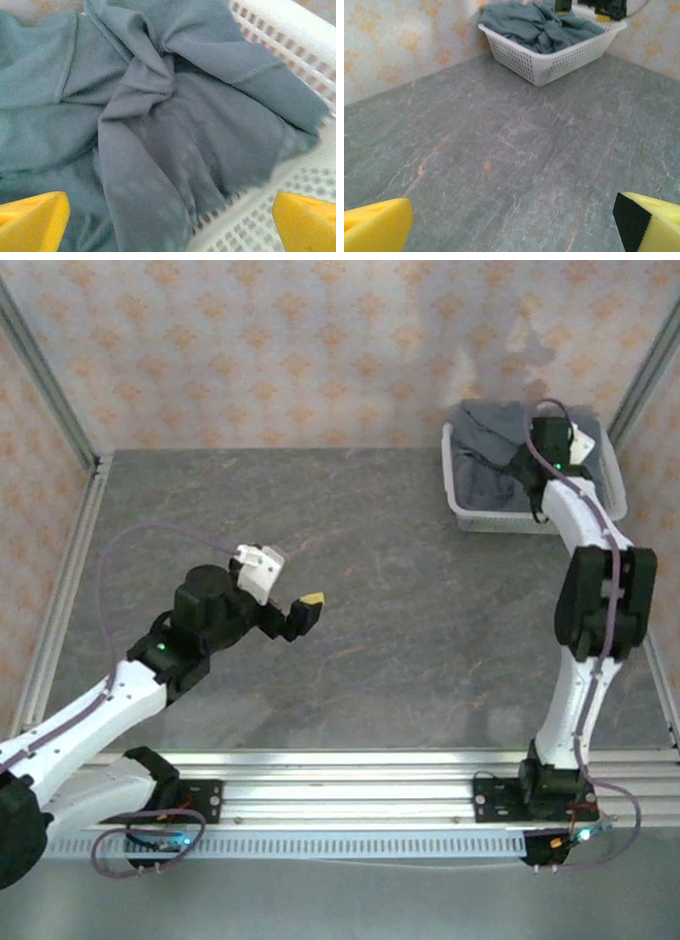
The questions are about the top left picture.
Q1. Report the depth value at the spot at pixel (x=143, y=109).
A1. approximately 0.169 m

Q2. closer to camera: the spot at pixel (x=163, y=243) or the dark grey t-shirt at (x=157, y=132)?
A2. the spot at pixel (x=163, y=243)

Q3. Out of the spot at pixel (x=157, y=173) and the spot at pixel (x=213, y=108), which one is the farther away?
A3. the spot at pixel (x=213, y=108)

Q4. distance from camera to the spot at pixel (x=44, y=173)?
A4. approximately 0.195 m

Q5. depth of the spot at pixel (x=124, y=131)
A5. approximately 0.159 m

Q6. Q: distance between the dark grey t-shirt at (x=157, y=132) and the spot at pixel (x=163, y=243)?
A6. approximately 0.090 m

